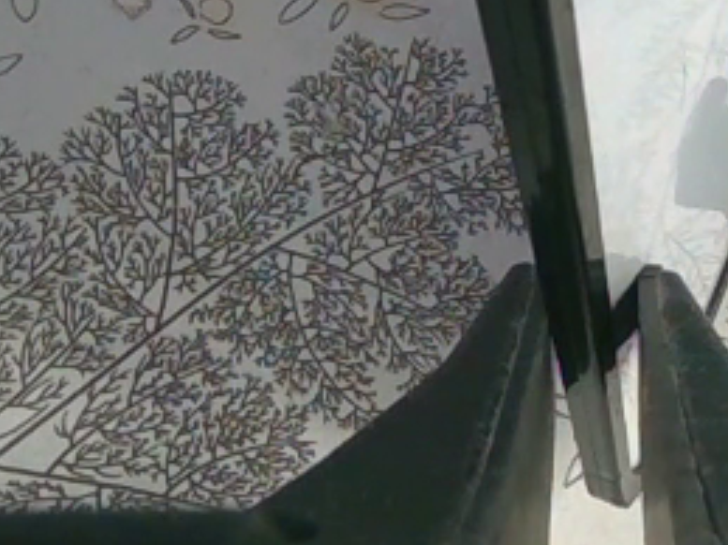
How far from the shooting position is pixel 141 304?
195 millimetres

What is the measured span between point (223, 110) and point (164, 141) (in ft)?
0.036

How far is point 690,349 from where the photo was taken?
10.9cm

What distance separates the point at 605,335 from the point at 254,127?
0.299ft

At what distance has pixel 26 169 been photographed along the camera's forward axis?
0.194m

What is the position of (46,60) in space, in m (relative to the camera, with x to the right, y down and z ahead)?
(-0.048, -0.033, 0.198)

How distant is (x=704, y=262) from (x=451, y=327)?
0.159 ft

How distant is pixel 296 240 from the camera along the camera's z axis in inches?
8.07

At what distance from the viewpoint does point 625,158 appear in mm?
117

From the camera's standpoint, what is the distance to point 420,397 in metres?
0.102

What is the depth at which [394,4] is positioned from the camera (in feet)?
0.725

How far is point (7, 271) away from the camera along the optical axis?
0.190 metres

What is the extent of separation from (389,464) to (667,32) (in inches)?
2.14

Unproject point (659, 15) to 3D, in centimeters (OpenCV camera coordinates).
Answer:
(2.8, -2.4, 11.1)

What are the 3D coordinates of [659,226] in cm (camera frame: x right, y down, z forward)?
(3.6, -0.5, 14.3)

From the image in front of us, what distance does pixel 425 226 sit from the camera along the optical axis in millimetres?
213
